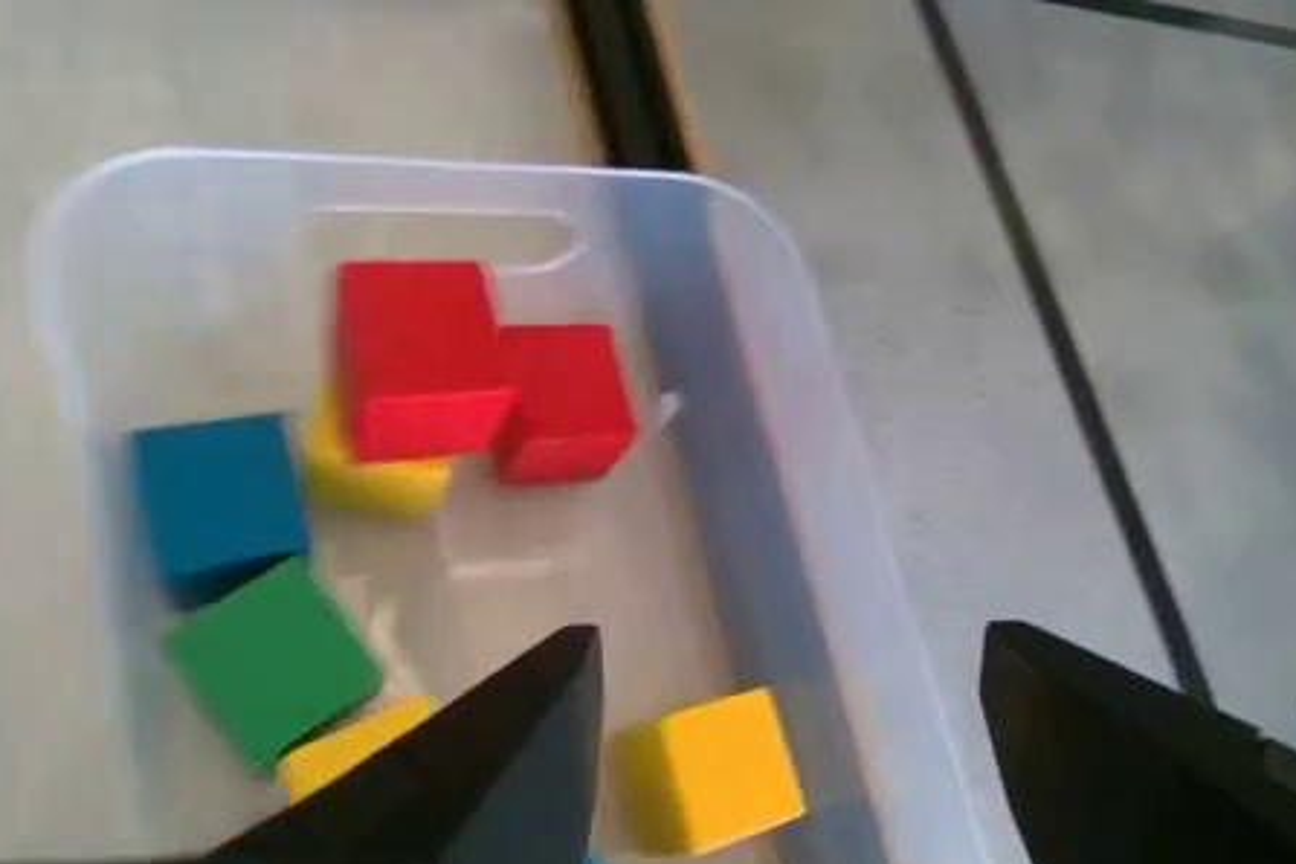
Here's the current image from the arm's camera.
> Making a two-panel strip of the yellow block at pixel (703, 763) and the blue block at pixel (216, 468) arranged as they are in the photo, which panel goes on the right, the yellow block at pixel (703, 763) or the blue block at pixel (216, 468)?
The yellow block.
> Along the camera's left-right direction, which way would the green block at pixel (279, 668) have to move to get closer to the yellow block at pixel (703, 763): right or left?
Right.
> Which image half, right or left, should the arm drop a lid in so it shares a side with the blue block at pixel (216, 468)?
Left.
